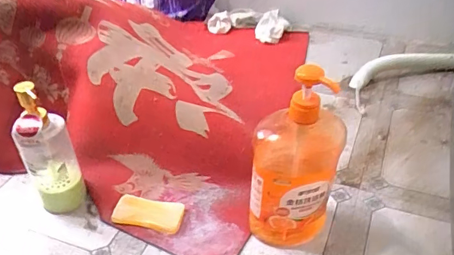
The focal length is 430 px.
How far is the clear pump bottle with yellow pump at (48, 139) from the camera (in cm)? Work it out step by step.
Edge pixels: (23, 80), (67, 213)
Actual size ≈ 20.9 cm
Apparent size = √((67 − 23)² + (213 − 80)²) = 140 px
Distance = focal length × actual size / apparent size = 430 × 20.9 / 140 = 64.2 cm
